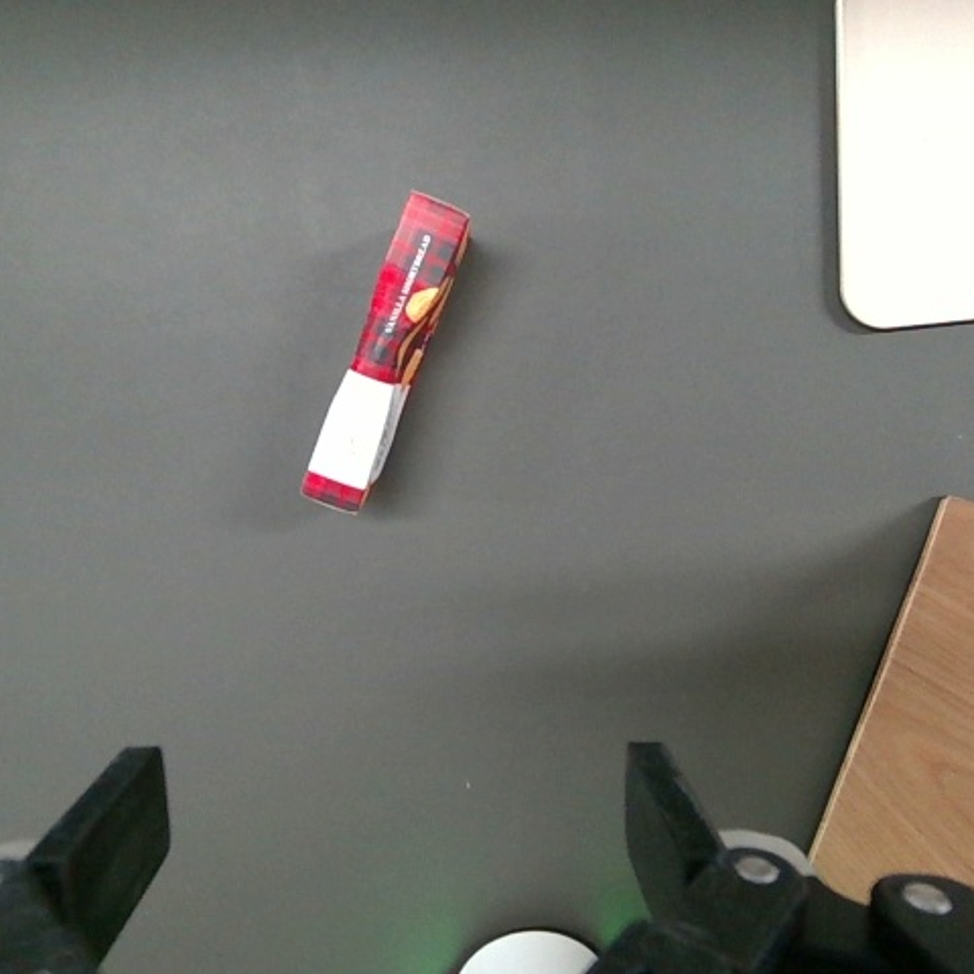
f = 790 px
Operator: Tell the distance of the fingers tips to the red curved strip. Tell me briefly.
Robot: No red curved strip in view, so I can't say.
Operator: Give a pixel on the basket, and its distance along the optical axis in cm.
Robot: I don't see the basket anywhere in the frame.
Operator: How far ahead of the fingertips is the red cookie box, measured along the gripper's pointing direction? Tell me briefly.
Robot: About 36.0 centimeters.
